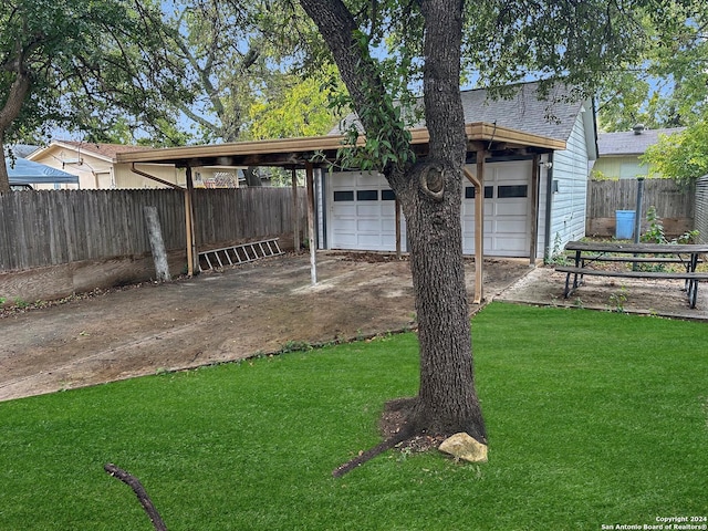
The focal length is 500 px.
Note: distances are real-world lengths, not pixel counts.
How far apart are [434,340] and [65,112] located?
9.64m

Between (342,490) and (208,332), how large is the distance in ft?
12.5

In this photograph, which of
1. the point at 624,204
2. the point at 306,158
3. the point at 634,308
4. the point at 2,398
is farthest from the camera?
the point at 624,204

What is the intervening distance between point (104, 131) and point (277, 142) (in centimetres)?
457

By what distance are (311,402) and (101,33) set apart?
25.0 feet

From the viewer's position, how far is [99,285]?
890 cm

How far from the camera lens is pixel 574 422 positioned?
324cm

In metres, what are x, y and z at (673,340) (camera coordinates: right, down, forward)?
(3.15, 0.74, 4.95)

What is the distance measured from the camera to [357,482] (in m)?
2.67

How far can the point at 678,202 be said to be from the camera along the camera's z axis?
14234 millimetres

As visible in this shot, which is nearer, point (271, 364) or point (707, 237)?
point (271, 364)

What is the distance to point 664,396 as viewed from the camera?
357 centimetres

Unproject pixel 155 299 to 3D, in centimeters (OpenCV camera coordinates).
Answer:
(-321, 54, 809)

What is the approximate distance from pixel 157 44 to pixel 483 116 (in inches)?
286

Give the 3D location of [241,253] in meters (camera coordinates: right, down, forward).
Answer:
(-2.72, -0.28, 12.12)

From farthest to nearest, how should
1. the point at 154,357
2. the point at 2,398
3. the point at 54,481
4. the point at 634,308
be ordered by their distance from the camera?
the point at 634,308
the point at 154,357
the point at 2,398
the point at 54,481

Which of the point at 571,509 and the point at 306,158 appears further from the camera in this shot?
the point at 306,158

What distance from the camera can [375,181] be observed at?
12.4 m

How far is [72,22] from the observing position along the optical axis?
713cm

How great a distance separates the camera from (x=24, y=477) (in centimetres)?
288

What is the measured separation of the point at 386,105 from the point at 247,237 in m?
10.1

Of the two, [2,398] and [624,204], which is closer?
[2,398]

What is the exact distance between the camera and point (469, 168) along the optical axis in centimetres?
1119
